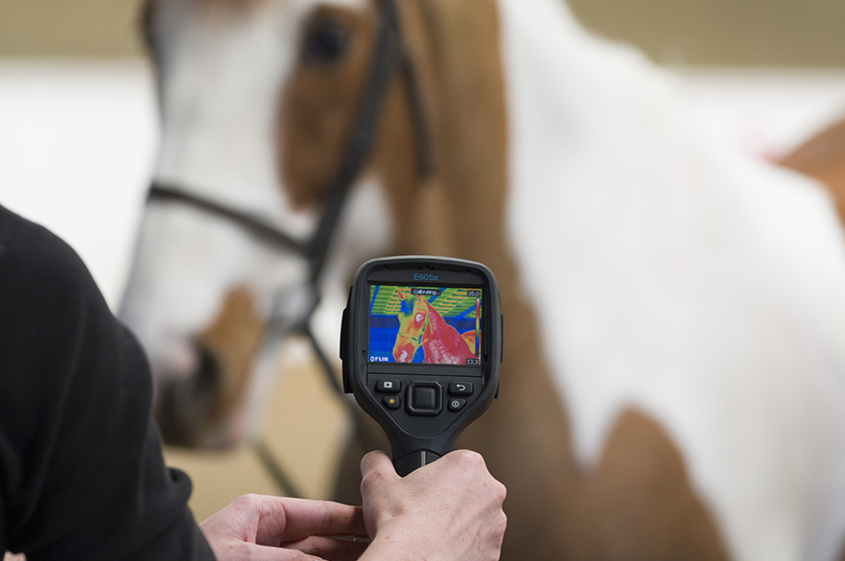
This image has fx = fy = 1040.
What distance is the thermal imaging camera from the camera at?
670 mm
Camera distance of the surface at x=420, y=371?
663 mm
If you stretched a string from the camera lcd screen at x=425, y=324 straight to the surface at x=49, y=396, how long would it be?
255 mm
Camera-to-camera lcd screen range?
676 mm
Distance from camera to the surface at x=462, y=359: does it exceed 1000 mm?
no
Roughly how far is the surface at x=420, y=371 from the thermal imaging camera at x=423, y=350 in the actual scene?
15 mm
